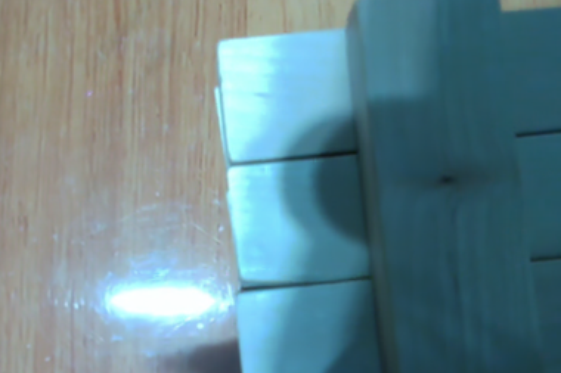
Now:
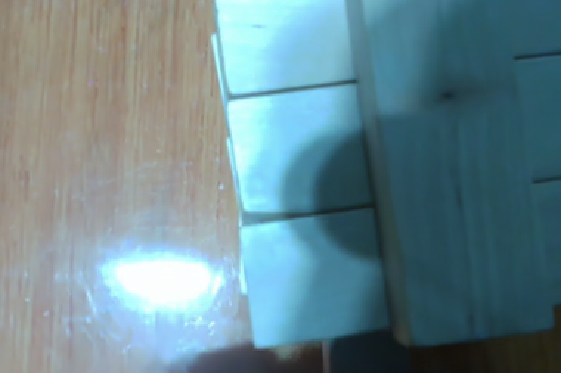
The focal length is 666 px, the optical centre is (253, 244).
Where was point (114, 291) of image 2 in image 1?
[115, 334]
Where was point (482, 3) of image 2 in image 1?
[479, 89]
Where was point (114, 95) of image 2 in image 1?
[112, 138]
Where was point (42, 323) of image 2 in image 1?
[43, 368]
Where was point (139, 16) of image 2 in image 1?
[135, 60]
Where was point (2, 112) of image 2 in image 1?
[0, 158]
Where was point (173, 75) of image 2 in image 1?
[170, 118]
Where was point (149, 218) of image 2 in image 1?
[149, 262]
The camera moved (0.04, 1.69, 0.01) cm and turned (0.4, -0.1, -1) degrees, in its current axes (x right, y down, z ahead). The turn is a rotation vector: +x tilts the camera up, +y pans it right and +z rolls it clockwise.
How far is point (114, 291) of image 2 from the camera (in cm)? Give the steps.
In image 1: (115, 334)
Lens distortion: small
Without the rotation = (115, 334) rotated by (-0.4, 0.1, 1) degrees = (114, 336)
Parallax in y = 336 − 291 = 45 px
Pixels from centre = 336 − 244 = 92 px
Depth = (focal length × move down − pixels from centre × move ahead) / parallax = (666 × 1.69 − 92 × 0.01) / 45 = (1125.54 − 0.92) / 45 = 1124.62 / 45 = 25.0 cm
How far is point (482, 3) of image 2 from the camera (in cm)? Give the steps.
In image 1: (479, 89)
Lens distortion: small
Without the rotation = (479, 89) rotated by (-0.4, 0.1, 1) degrees = (483, 98)
Parallax in y = 98 − 3 = 95 px
Pixels from centre = 98 − 244 = -146 px
Depth = (focal length × move down − pixels from centre × move ahead) / parallax = (666 × 1.69 − (-146) × 0.01) / 95 = (1125.54 − (-1.46)) / 95 = 1127 / 95 = 11.9 cm
